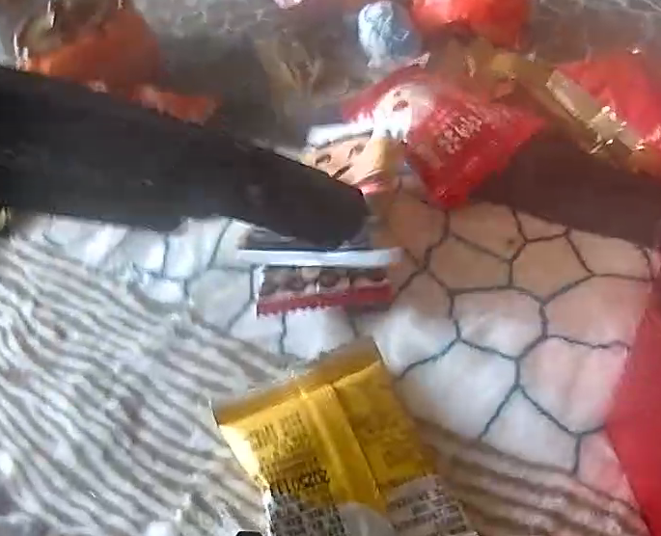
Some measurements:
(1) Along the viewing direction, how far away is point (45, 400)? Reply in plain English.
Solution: Its depth is about 19.8 centimetres.
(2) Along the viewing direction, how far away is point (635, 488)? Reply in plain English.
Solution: Its depth is about 13.4 centimetres.
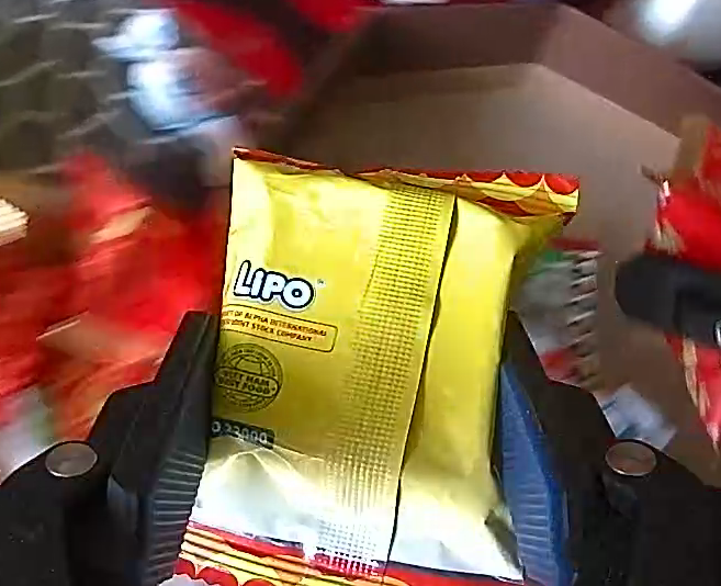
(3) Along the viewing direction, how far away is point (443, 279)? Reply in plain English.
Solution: Its depth is about 10.9 centimetres.
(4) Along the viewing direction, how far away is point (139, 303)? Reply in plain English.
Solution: Its depth is about 20.4 centimetres.
